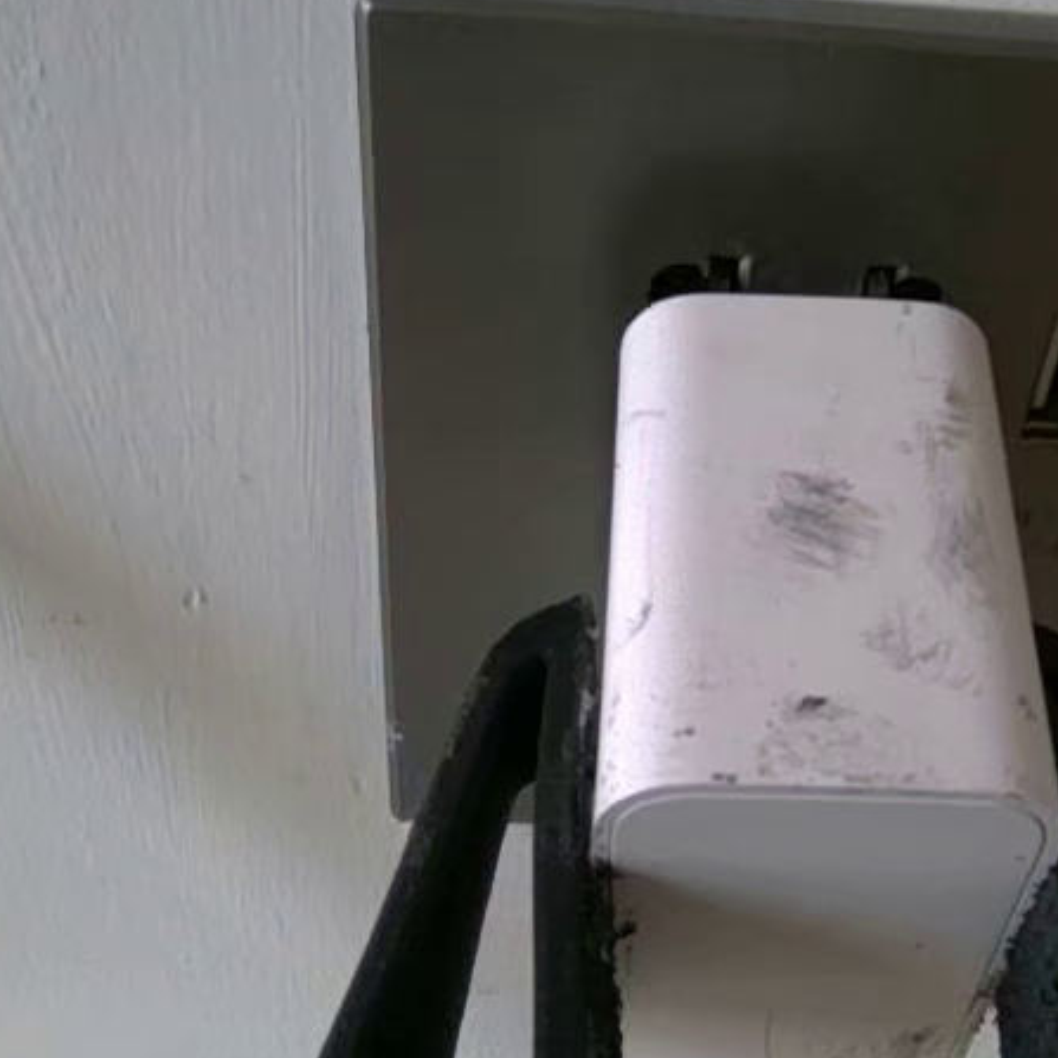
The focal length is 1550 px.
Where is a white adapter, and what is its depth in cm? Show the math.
Location: (824, 720)
Opposite edges: (599, 709), (1044, 721)
Size in pixels = sqrt((1044 - 599)^2 + (721 - 709)^2) = 445 px
Physical size ≈ 2.9 cm
Distance from the camera = focal length * physical size / size in pixels = 1550 * 2.9 / 445 = 10.1 cm
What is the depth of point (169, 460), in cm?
14.7
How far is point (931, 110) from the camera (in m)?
0.117
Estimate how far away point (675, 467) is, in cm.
11.1
